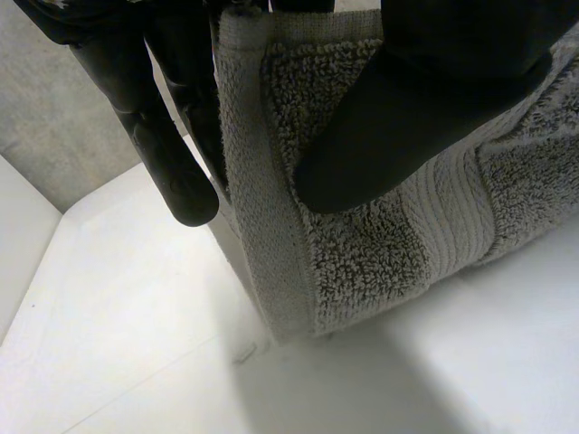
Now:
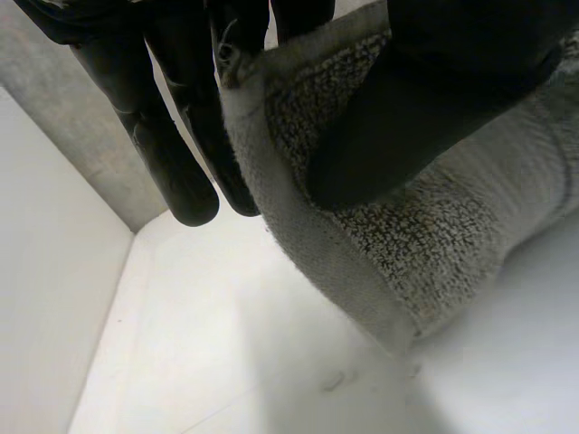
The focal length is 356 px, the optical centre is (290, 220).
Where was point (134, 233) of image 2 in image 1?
[61, 213]
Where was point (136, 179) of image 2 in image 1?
[60, 153]
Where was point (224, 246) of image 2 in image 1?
[153, 220]
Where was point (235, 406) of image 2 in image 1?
[142, 387]
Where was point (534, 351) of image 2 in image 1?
[446, 308]
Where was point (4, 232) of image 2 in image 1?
out of view
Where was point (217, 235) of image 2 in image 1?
[147, 210]
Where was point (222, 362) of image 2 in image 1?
[134, 341]
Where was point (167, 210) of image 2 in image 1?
[99, 187]
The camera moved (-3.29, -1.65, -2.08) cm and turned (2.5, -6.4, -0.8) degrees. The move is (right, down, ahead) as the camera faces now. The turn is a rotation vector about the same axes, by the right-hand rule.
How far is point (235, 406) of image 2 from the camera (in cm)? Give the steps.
In image 1: (142, 387)
Lens distortion: small
Corrected for the turn = (142, 387) rotated by (-2.5, 6.4, 0.8) degrees = (182, 397)
Parallax in x = 182 - 235 = -53 px
Pixels from centre = 182 - 290 = -108 px
Depth = (focal length * move right - pixels from centre * move ahead) / parallax = (356 * (-3.29) - (-108) * (-2.08)) / (-53) = (-1171.24 - 224.64) / (-53) = -1395.88 / (-53) = 26.3 cm
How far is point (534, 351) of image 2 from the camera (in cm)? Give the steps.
In image 1: (446, 308)
Lens distortion: small
Corrected for the turn = (446, 308) rotated by (-2.5, 6.4, 0.8) degrees = (497, 333)
Parallax in x = 497 - 534 = -37 px
Pixels from centre = 497 - 290 = 207 px
Depth = (focal length * move right - pixels from centre * move ahead) / parallax = (356 * (-3.29) - 207 * (-2.08)) / (-37) = (-1171.24 - (-430.56)) / (-37) = -740.68 / (-37) = 20.0 cm
